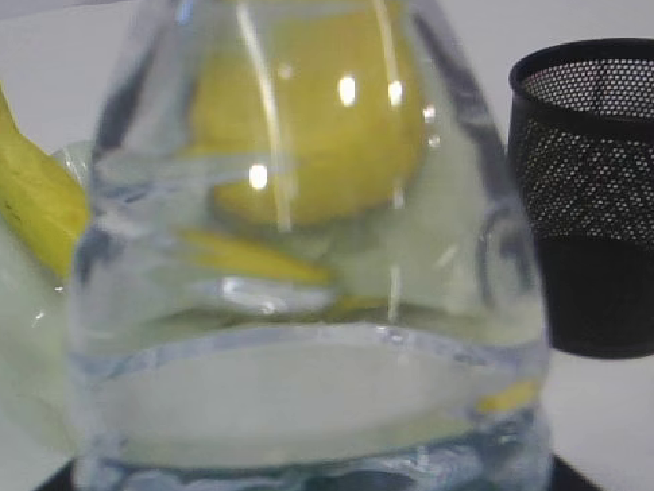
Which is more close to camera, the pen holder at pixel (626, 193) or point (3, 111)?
the pen holder at pixel (626, 193)
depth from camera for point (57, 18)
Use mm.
approx. 795 millimetres
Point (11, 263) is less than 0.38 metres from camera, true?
yes
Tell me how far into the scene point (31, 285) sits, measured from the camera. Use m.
approx. 0.307 metres
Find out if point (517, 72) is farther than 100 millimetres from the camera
yes
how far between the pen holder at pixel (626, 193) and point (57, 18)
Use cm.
approx. 74.5 centimetres
